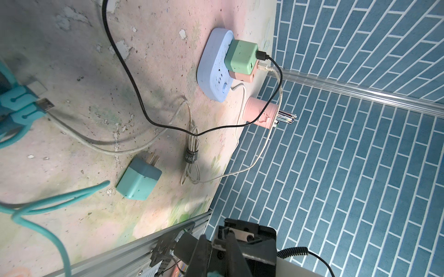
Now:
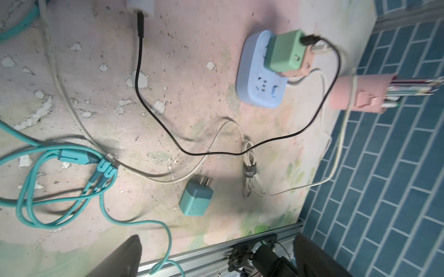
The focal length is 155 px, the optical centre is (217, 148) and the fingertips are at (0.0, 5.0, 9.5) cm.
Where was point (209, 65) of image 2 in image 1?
[182, 33]
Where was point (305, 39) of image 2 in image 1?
[259, 53]
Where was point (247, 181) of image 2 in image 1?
[187, 166]
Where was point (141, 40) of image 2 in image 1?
out of view
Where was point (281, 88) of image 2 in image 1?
[228, 87]
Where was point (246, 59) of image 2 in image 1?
[213, 47]
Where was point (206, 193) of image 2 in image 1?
[155, 173]
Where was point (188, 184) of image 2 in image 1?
[132, 162]
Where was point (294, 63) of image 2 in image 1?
[249, 69]
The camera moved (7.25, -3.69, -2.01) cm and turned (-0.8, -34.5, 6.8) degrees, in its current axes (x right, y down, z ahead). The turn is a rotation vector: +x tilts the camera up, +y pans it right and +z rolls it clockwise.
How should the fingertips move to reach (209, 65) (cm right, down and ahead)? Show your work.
Same point in image 1: (182, 33)
Lens distortion: small
Without the rotation = (182, 33) rotated by (0.8, 34.5, -6.8) degrees = (264, 26)
Parallax in x = 264 - 209 = 55 px
Pixels from centre = 264 - 217 = 47 px
Depth = (focal length * move right - pixels from centre * move ahead) / parallax = (155 * 7.25 - 47 * (-2.01)) / 55 = (1123.75 - (-94.47)) / 55 = 1218.22 / 55 = 22.1 cm
Right of the camera ≈ -1.1 cm
Down from the camera ≈ -11.1 cm
Offset = (right, down, depth) - fingertips = (-1.1, -11.1, 22.1) - (0.0, 5.0, 9.5) = (-1.1, -16.1, 12.6) cm
Between the fingers? no
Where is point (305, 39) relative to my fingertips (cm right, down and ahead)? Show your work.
Same point in image 1: (259, 53)
Lens distortion: small
Without the rotation = (259, 53) rotated by (0.8, 34.5, -6.8) degrees = (379, -7)
Parallax in x = 379 - 305 = 74 px
Pixels from centre = 379 - 217 = 162 px
Depth = (focal length * move right - pixels from centre * move ahead) / parallax = (155 * 7.25 - 162 * (-2.01)) / 74 = (1123.75 - (-325.62)) / 74 = 1449.37 / 74 = 19.6 cm
Right of the camera ≈ 11.2 cm
Down from the camera ≈ -12.9 cm
Offset = (right, down, depth) - fingertips = (11.2, -12.9, 19.6) - (0.0, 5.0, 9.5) = (11.2, -17.9, 10.1) cm
Between the fingers? no
